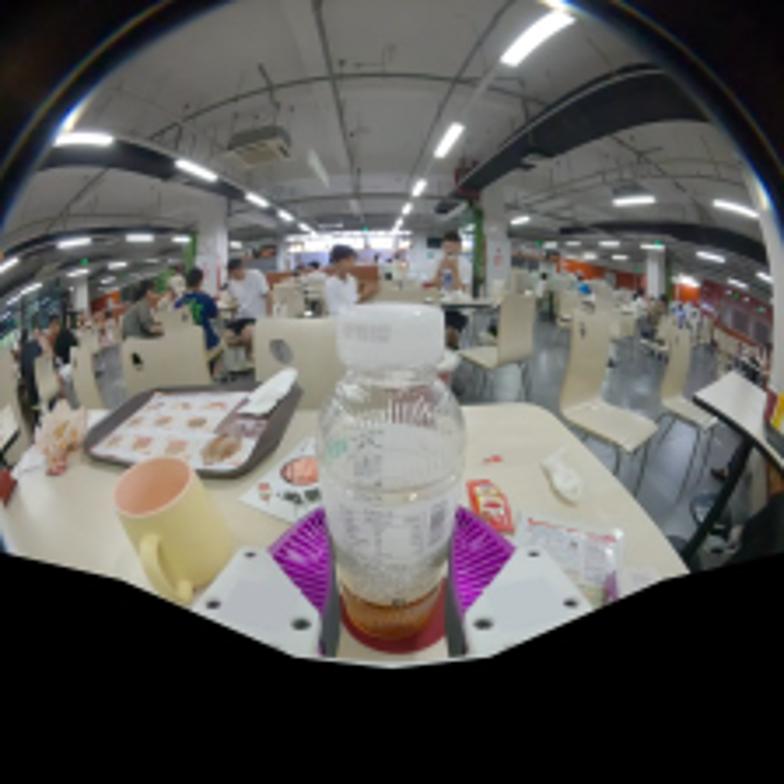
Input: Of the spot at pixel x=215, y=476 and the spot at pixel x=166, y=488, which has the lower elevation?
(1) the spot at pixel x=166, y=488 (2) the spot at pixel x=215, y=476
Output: (2)
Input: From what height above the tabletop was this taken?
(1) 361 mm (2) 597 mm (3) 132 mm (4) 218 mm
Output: (4)
